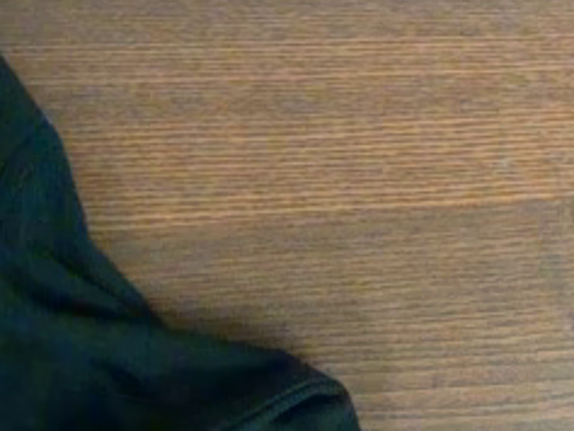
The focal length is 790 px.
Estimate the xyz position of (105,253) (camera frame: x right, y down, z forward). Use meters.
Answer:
(-0.066, 0.015, 0.301)

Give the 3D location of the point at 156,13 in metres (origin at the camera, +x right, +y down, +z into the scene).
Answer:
(-0.048, -0.076, 0.314)

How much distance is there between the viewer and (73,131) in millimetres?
309

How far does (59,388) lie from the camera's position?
28.1 centimetres

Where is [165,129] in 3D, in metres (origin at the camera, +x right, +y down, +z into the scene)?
(-0.044, -0.031, 0.307)

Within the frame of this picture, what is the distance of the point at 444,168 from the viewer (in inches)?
11.83

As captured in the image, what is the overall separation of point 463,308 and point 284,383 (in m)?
0.076

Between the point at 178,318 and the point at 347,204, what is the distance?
76 mm

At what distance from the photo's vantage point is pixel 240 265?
0.299m

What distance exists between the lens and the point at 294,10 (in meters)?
0.312

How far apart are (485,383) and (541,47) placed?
0.437ft

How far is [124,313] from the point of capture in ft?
0.945

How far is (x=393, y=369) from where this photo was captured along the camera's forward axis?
0.290 m

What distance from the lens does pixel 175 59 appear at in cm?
31.1

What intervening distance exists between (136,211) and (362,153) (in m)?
0.087

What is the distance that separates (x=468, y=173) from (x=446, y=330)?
0.061 metres

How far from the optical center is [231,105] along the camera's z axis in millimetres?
307

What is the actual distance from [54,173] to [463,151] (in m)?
0.150
